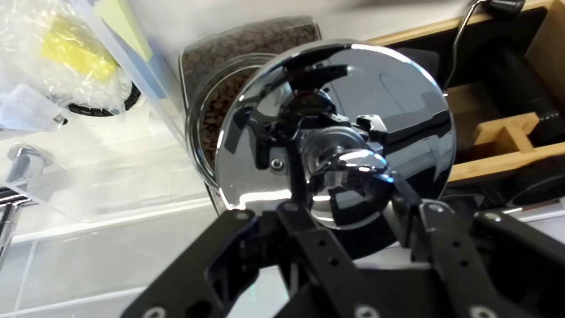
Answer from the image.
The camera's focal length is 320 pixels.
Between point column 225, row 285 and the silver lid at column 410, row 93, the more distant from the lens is the silver lid at column 410, row 93.
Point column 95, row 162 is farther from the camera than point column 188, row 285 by 42.6 centimeters.
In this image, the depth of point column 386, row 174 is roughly 15.1 centimeters.
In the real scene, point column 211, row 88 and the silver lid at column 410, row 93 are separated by 16.2 centimeters, point to point.
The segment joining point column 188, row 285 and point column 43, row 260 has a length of 51.5 centimeters.
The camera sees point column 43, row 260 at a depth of 47.0 centimeters.
